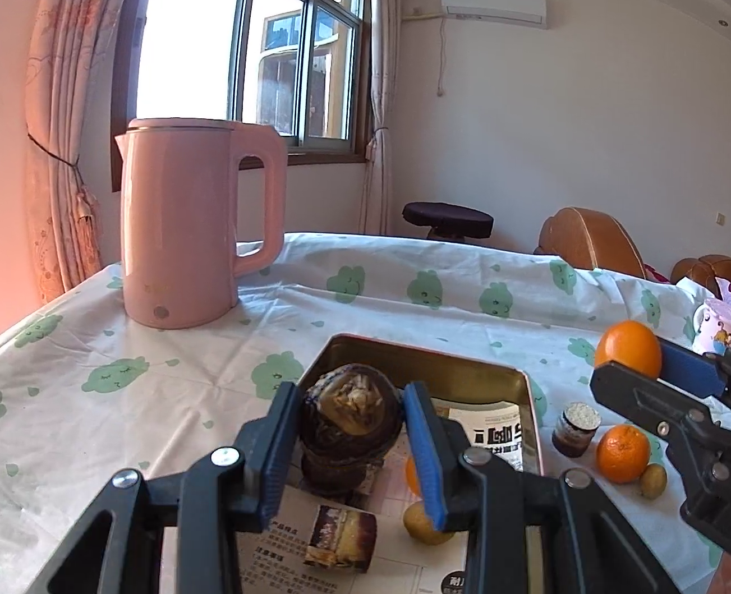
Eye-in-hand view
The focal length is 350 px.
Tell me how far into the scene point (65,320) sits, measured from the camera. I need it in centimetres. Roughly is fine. Maybe 26 centimetres.
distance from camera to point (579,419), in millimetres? Approximately 205 millimetres.
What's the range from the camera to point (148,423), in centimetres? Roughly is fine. Maybe 20 centimetres.
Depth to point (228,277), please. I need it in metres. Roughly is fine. About 0.36 metres.
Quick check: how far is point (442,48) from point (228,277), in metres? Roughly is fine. Close to 2.63 metres.
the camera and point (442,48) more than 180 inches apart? no
